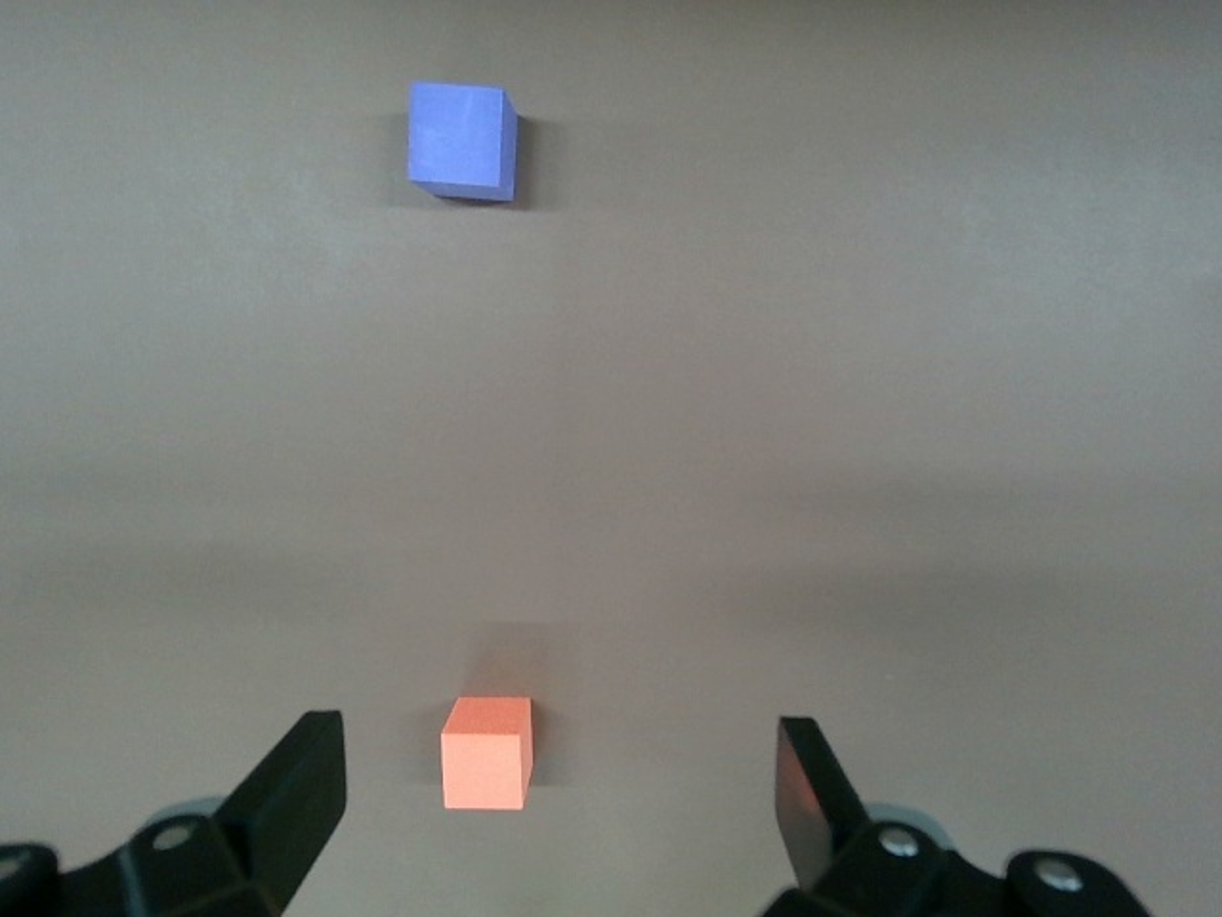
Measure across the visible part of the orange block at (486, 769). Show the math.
Actual span ~ 8.4 cm
Endpoints: (486, 696), (486, 809)
Span in pixels = 809 - 696 = 113 px
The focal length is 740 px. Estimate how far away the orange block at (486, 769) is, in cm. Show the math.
Depth = focal length * actual span / span in pixels = 740 * 8.4 / 113 = 55.0 cm
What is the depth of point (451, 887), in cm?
64.4
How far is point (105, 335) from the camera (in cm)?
55.5
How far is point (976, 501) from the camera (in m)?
0.571
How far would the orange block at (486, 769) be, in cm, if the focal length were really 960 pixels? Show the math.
Depth = focal length * actual span / span in pixels = 960 * 8.4 / 113 = 71.4 cm
